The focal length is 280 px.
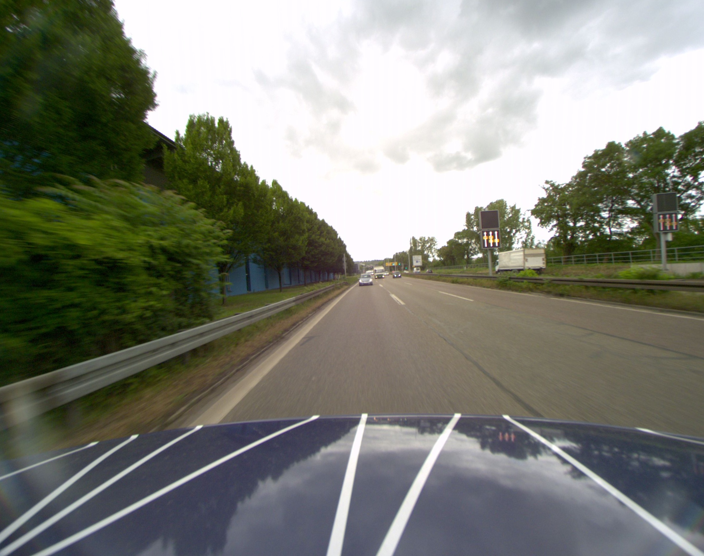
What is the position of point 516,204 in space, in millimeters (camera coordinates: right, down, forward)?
(36074, -16131, 58260)

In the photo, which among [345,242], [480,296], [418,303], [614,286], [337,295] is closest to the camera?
[614,286]

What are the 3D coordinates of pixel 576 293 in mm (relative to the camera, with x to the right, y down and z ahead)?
(9781, 679, 11458)

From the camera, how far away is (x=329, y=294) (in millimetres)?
19478

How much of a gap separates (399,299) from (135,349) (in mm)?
13949

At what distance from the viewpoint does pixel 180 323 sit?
519cm

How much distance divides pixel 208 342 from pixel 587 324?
948cm

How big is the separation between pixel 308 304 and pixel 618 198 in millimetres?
38667

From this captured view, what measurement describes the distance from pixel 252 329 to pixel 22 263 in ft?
13.7

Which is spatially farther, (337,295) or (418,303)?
(337,295)

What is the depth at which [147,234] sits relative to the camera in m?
5.10

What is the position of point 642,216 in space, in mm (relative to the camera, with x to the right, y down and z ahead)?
(35589, -7529, 31833)

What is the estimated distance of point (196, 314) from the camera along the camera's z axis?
606 centimetres

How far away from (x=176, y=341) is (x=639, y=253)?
148ft

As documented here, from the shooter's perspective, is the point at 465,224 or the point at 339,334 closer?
the point at 339,334

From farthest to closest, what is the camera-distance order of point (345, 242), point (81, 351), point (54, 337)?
point (345, 242)
point (81, 351)
point (54, 337)

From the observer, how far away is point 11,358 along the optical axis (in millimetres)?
2749

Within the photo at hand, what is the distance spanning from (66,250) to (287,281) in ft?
165

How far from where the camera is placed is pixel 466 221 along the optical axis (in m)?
76.9

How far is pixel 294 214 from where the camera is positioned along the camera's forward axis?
1186 inches

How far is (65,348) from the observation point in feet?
11.5

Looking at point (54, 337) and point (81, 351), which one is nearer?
point (54, 337)

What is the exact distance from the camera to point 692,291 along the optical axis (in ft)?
24.1
